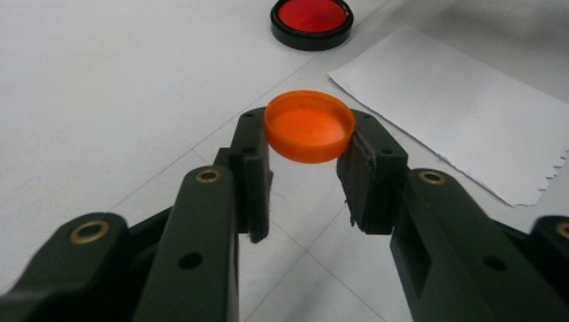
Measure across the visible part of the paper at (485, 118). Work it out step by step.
True span: about 14.7 cm
Edges: (377, 43), (555, 166)
Span in the image = sqrt((555 - 377)^2 + (166 - 43)^2) = 216 px
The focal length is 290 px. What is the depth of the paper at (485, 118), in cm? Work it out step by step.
Depth = focal length * true span / span in the image = 290 * 14.7 / 216 = 19.7 cm
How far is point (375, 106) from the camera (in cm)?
19.9
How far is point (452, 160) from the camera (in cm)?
17.5
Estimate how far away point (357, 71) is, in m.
0.22
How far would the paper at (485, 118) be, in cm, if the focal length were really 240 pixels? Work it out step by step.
Depth = focal length * true span / span in the image = 240 * 14.7 / 216 = 16.3 cm
